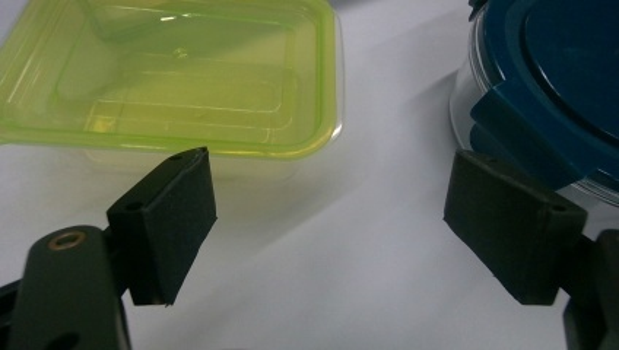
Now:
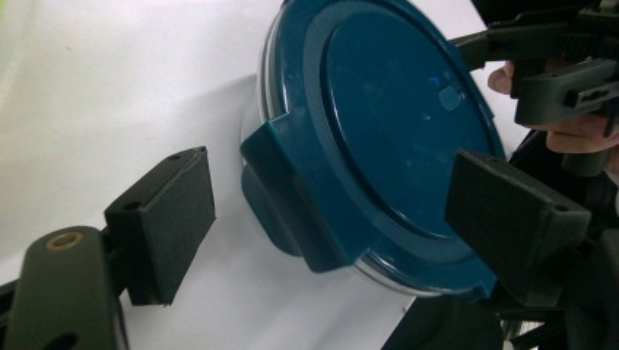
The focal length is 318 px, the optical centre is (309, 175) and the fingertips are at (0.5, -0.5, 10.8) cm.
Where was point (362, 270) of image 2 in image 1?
[595, 189]
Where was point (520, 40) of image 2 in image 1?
out of view
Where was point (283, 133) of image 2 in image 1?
[505, 93]
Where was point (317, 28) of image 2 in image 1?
[510, 20]
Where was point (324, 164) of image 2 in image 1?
[542, 109]
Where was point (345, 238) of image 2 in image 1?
[574, 158]
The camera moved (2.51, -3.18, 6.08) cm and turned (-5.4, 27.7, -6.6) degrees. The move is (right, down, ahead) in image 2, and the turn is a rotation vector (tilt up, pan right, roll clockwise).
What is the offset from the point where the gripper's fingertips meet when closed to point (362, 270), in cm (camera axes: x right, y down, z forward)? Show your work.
In image 1: (595, 189)
Lens distortion: small
With the camera's turn undone = (595, 189) rotated by (5.4, -27.7, 6.6) degrees = (389, 176)
Disparity in y = 176 - 270 = -94 px
Pixels from centre = 176 - 175 = 1 px
Depth = (focal length * move down - pixels from centre * move ahead) / disparity = (318 * (-3.18) - 1 * 6.08) / (-94) = (-1011.24 - 6.08) / (-94) = -1017.32 / (-94) = 10.8 cm
Right of the camera = (x - centre x) * depth / focal length = (362 - 309) * 10.8 / 318 = 1.8 cm
Down from the camera = (y - centre y) * depth / focal length = (270 - 175) * 10.8 / 318 = 3.2 cm
Offset = (right, down, depth) - fingertips = (1.8, 3.2, 10.8) - (0.5, -0.5, 10.8) = (1.3, 3.7, 0.0) cm
Between the fingers? no
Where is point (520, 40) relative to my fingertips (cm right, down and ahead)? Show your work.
In image 1: out of view, so can't triangulate
Depth by eye ~ 20.1 cm
Right of the camera ~ 13.5 cm
Down from the camera ~ -8.7 cm
Offset = (right, down, depth) - fingertips = (13.5, -8.7, 20.1) - (0.5, -0.5, 10.8) = (13.0, -8.2, 9.3) cm
Between the fingers? no
